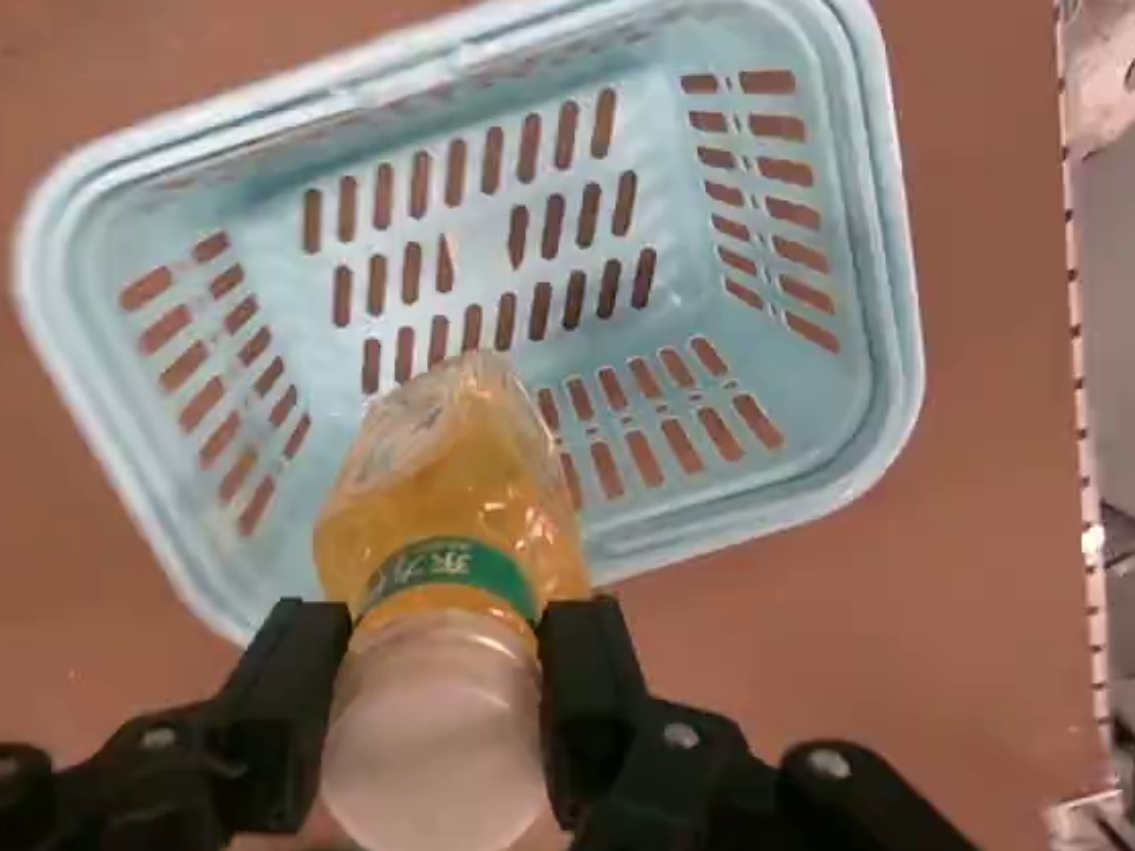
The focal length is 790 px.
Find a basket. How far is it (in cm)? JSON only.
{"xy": [618, 176], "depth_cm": 45.7}
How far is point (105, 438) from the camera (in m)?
0.308
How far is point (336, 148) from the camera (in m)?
0.442
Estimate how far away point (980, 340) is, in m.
0.510
